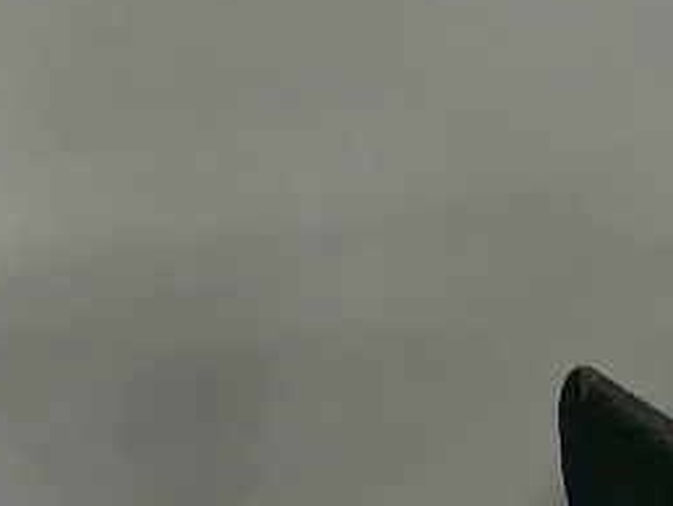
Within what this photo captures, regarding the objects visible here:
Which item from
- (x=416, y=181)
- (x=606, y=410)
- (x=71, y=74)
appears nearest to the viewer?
(x=606, y=410)

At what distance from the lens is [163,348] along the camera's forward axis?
353mm

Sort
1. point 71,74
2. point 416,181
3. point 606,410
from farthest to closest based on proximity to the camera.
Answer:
point 416,181 > point 71,74 > point 606,410

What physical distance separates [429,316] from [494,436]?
0.180 feet

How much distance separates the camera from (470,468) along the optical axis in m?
0.40

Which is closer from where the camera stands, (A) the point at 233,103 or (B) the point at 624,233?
(A) the point at 233,103

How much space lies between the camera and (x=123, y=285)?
0.35 m

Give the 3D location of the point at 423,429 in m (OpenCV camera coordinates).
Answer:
(0.033, 0.067, 0.391)

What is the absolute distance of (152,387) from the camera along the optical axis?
1.153 ft

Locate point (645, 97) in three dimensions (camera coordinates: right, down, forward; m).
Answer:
(0.131, -0.066, 0.440)

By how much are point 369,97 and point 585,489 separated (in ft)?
0.88

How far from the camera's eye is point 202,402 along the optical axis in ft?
1.17

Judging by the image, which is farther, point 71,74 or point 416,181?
point 416,181

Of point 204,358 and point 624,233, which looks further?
point 624,233

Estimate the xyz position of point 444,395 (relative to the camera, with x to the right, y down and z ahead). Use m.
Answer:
(0.041, 0.055, 0.395)

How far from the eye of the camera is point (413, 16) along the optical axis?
0.40m

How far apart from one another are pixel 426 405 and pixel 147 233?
12.5 cm

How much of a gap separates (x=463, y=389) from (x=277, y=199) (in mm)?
104

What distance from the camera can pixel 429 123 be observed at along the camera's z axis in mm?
398

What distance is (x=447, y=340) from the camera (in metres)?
0.40

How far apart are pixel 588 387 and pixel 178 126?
0.811 ft

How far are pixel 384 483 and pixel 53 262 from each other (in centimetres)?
14.7

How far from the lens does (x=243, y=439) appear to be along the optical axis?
363mm
